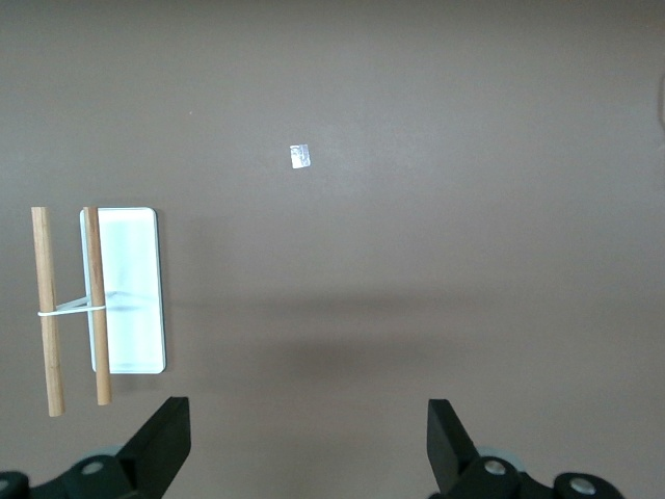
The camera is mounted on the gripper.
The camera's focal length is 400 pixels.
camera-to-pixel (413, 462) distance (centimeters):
59.3
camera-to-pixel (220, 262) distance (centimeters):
57.1
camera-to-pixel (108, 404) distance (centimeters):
59.8
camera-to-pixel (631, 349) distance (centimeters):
56.6
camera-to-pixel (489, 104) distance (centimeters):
53.8
